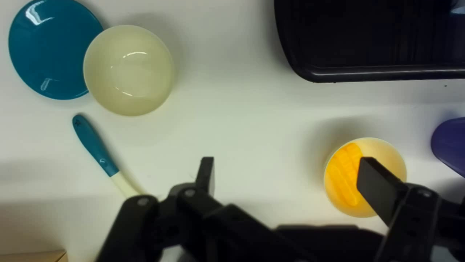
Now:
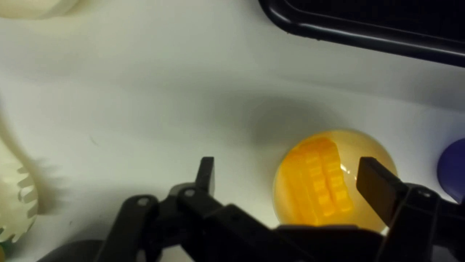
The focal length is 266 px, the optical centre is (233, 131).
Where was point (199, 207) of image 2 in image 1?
on the gripper
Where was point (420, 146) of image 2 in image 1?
[417, 132]
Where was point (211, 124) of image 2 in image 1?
[269, 147]
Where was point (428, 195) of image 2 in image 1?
on the gripper
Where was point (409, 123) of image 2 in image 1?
[406, 118]
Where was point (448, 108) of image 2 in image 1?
[432, 103]
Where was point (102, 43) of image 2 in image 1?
[186, 109]
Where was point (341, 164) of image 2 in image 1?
hidden
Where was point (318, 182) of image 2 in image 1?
[351, 174]
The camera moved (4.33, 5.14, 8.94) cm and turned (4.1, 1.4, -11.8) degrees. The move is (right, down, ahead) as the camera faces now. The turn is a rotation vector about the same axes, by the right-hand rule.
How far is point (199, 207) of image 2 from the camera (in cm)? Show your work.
In image 1: it moves with the camera, so can't triangulate
Estimated depth ≈ 10.5 cm
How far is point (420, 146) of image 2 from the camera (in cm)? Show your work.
In image 1: (417, 132)
Lens distortion: small
With the camera's turn undone = (417, 132) rotated by (-4.1, -1.4, 11.8) degrees = (403, 187)
Shift in y = 187 - 146 = 41 px
Pixels from centre = 187 - 131 = 56 px
Depth = (focal length · move down - pixels from centre · move ahead) / shift = (266 · 5.14 - 56 · 8.94) / 41 = (1367.24 - 500.64) / 41 = 866.6 / 41 = 21.1 cm
